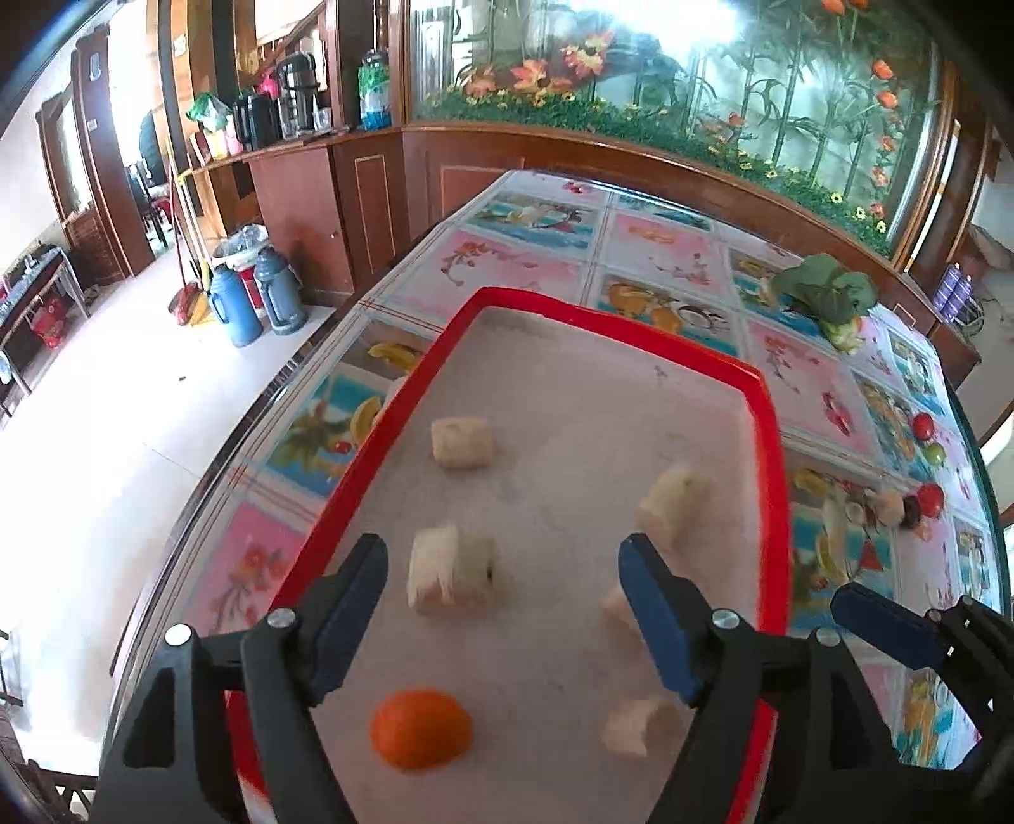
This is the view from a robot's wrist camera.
| object width the chunk | 3 cm |
| the chunk at (452, 574)–the red-rimmed tray at (770, 444) distance | 19 cm |
| proximity winner the red-rimmed tray vs the chunk | the chunk |
